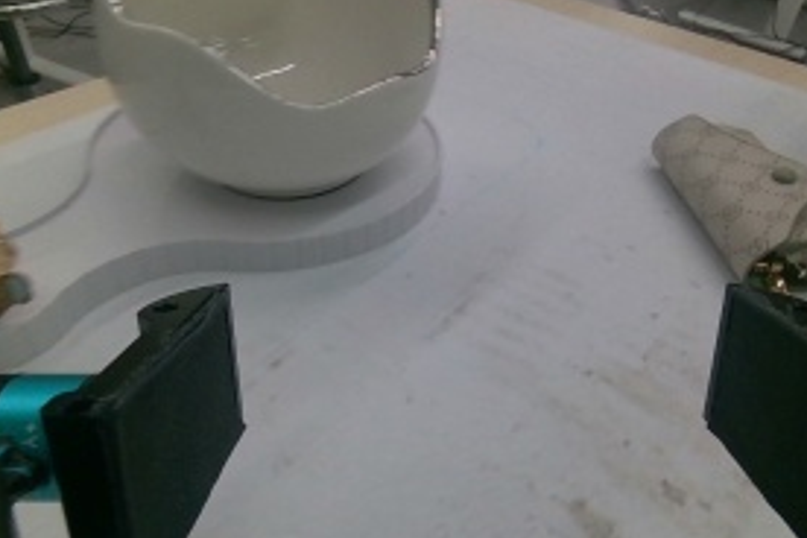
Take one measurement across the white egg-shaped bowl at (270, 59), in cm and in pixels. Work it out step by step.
Physical size ≈ 12.4 cm
Opposite edges: (109, 80), (434, 80)
Apparent size = 434 − 109 = 325 px
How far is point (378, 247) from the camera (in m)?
0.281
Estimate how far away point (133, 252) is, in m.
0.245
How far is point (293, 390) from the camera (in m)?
0.219
